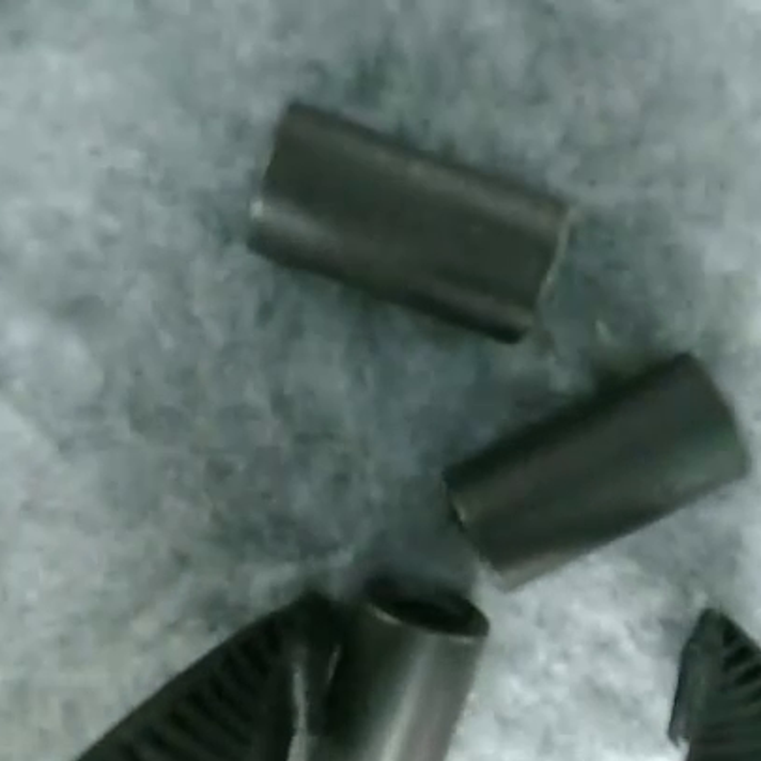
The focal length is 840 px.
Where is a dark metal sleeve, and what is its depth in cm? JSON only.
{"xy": [455, 243], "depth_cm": 8.8}
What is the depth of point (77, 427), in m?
0.102
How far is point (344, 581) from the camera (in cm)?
10.8
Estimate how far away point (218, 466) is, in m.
0.104
